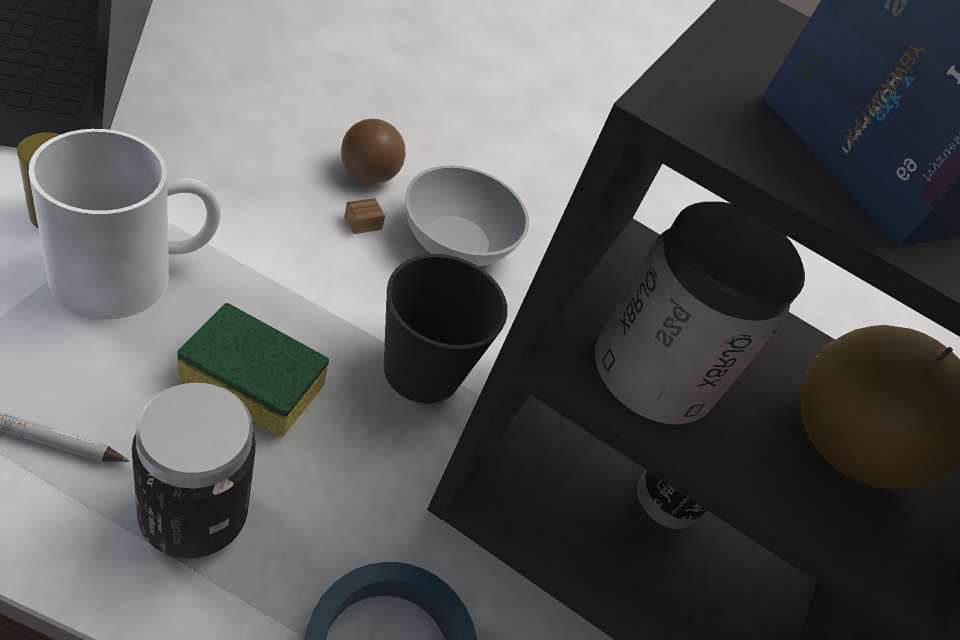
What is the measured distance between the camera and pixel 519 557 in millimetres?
548

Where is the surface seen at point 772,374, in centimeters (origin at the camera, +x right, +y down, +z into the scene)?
(16.8, 3.1, 48.4)

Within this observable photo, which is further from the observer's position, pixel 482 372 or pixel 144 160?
pixel 482 372

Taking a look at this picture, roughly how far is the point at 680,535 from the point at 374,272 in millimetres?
312

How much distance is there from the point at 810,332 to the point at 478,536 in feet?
0.809

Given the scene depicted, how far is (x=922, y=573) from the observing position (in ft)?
1.382

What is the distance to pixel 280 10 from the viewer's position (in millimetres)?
894

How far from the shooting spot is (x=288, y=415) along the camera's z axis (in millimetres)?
555

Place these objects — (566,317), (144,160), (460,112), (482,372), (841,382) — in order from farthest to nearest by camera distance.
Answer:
(460,112) → (482,372) → (144,160) → (566,317) → (841,382)

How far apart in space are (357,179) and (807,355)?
0.414 metres

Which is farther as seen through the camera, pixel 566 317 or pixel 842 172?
pixel 566 317

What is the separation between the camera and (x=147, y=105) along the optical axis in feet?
2.447

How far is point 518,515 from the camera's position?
0.567 metres

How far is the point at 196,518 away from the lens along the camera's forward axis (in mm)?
461

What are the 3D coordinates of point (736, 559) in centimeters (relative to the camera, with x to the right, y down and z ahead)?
(18.0, 16.8, 59.1)

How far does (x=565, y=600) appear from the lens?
0.544 metres

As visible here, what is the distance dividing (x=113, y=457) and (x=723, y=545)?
1.354ft
